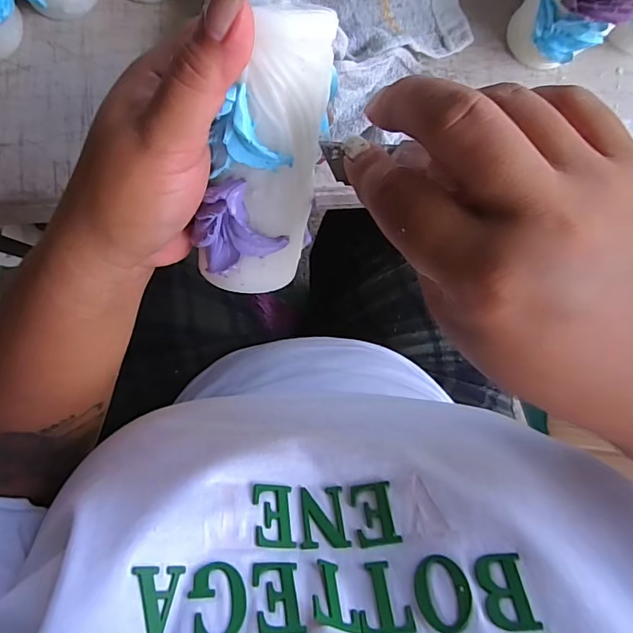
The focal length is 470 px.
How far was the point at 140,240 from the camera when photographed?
0.557 feet

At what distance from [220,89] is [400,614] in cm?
18.7

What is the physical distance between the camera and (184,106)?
0.460 feet

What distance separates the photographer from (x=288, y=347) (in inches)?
15.25

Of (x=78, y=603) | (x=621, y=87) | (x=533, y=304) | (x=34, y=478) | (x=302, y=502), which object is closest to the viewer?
(x=533, y=304)

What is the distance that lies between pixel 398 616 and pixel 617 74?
35.5 centimetres

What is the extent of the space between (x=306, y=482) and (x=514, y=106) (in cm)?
16.1

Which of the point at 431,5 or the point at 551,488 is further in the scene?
the point at 431,5

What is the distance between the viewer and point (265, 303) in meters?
0.532

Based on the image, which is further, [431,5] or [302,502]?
[431,5]

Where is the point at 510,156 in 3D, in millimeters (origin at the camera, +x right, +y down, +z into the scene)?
(49, -41, 118)

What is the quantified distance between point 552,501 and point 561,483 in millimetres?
11

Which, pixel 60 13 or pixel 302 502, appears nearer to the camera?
pixel 302 502

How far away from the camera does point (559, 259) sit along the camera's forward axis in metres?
0.123

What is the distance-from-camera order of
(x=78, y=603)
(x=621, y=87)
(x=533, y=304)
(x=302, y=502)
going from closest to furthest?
1. (x=533, y=304)
2. (x=78, y=603)
3. (x=302, y=502)
4. (x=621, y=87)

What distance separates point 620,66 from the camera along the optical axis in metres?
0.321

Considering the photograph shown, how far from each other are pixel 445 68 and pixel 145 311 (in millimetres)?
310

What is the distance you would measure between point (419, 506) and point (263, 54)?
0.586ft

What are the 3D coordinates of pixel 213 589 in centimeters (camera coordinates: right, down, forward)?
(-3.6, 9.1, 17.1)

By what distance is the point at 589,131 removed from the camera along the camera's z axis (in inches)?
5.51

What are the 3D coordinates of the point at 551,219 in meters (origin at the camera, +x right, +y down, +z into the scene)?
(0.058, -0.026, 0.120)

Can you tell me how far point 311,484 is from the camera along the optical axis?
0.681ft

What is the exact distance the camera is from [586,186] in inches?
4.98
